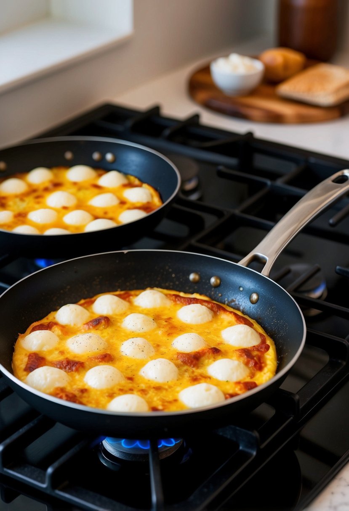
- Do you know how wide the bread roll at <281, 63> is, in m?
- About 0.068 m.
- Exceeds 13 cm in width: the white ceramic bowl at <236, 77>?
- No.
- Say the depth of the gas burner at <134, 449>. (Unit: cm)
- About 95.7 cm.
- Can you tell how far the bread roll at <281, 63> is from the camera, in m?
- About 1.742 m.
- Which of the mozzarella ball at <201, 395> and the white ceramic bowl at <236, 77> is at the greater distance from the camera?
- The white ceramic bowl.
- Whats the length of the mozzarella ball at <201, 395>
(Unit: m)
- About 0.040 m.
